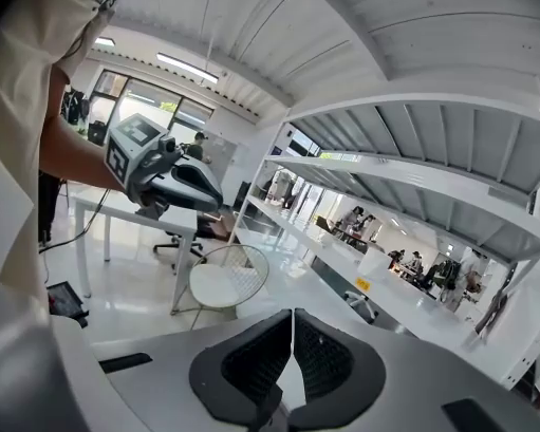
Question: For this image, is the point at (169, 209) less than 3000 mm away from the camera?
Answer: yes

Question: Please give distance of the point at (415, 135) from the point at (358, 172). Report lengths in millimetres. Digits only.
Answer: 531

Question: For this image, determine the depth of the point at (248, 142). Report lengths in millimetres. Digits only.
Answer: 4416

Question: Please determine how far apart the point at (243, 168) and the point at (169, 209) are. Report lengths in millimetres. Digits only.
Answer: 3575

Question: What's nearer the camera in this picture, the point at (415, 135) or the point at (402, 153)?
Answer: point at (415, 135)

